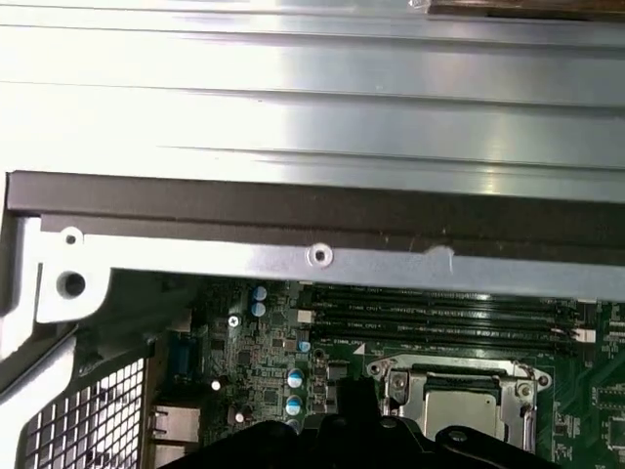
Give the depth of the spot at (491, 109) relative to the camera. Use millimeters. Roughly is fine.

245 millimeters

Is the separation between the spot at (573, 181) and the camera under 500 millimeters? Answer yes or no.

yes

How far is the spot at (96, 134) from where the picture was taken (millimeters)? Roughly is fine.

257 millimeters

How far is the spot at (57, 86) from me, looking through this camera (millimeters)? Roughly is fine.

259 millimeters

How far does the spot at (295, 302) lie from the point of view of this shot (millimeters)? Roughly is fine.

222 millimeters

